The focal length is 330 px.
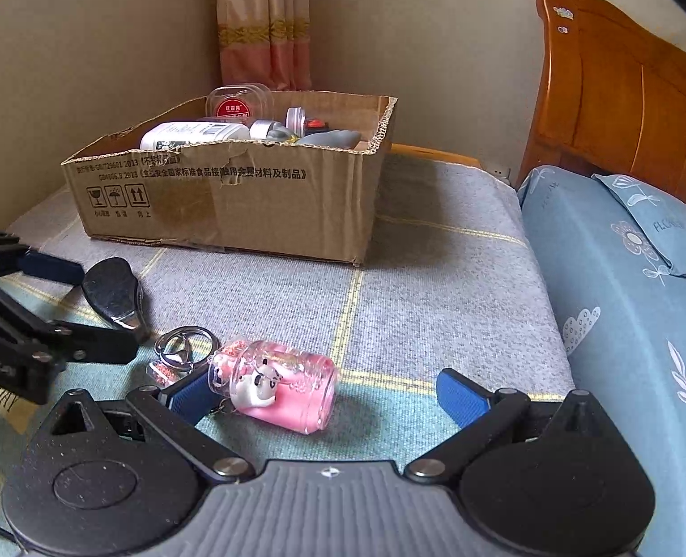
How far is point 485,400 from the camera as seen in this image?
0.308 ft

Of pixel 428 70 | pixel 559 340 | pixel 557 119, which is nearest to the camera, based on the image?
pixel 559 340

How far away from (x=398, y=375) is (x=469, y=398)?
0.053 metres

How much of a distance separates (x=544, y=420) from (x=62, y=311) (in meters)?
0.271

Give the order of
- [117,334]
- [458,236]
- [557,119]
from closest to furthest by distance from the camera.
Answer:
[117,334] → [458,236] → [557,119]

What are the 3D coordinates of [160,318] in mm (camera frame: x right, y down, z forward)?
(-107, 23, 175)

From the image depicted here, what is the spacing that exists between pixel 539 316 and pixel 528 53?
3.411ft

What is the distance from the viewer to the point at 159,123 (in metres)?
0.299

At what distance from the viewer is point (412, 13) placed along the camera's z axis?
30.49 inches

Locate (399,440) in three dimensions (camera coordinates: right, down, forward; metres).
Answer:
(0.025, 0.069, 0.130)

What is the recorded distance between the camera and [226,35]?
0.624 m

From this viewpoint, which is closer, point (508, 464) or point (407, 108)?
point (508, 464)

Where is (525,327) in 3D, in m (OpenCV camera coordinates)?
(0.112, 0.029, 0.182)

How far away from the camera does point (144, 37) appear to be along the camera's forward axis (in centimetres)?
44.8

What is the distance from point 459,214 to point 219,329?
221 mm

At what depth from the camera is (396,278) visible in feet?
0.689

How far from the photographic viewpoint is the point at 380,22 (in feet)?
2.668

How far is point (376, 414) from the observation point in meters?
0.140

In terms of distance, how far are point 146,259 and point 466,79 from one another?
1056mm

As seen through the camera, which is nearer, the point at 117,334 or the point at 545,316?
the point at 117,334

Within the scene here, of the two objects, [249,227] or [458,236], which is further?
[458,236]

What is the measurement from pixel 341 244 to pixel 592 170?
39.04 inches

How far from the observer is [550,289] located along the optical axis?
0.628 m
